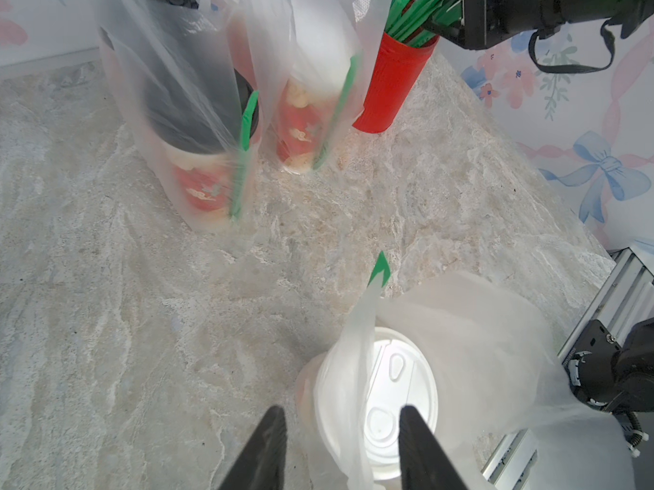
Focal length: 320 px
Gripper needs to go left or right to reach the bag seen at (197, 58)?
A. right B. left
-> B
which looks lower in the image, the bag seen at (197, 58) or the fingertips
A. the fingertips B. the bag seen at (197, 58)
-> A
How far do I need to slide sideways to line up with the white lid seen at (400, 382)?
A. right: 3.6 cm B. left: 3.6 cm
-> A
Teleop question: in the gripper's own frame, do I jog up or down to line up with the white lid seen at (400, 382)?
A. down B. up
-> A
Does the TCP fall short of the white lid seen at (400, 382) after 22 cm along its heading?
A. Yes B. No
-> B
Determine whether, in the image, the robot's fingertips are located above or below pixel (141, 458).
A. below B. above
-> B
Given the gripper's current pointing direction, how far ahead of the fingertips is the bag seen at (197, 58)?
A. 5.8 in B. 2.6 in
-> A
